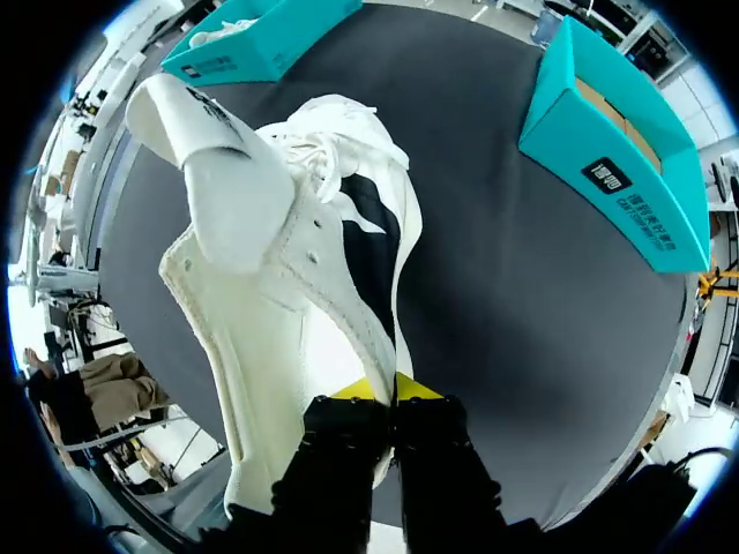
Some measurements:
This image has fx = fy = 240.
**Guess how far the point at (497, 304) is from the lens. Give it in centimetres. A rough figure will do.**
About 26 cm.

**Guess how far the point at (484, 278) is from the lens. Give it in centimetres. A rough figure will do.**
About 26 cm.

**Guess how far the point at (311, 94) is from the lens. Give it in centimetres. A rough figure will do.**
About 27 cm.

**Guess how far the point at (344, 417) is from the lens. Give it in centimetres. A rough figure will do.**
About 8 cm.

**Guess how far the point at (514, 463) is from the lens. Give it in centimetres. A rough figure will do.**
About 27 cm.

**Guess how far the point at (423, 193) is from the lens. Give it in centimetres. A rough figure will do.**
About 27 cm.

